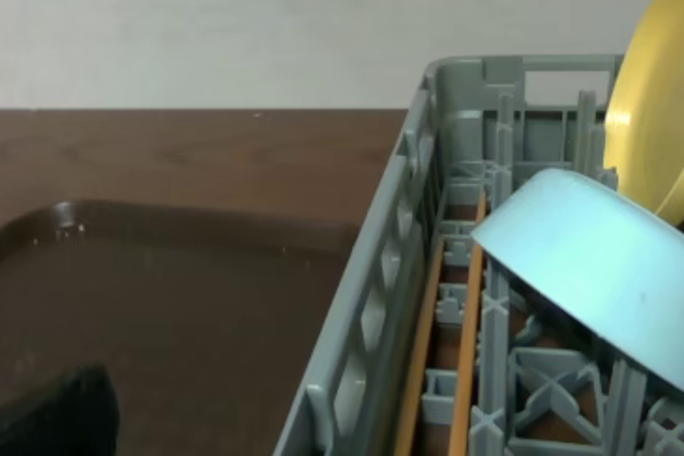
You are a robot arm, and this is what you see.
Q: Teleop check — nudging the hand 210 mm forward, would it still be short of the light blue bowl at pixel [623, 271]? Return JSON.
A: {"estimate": false}
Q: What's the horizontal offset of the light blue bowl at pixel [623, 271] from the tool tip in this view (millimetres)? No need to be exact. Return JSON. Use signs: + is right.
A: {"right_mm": 79}
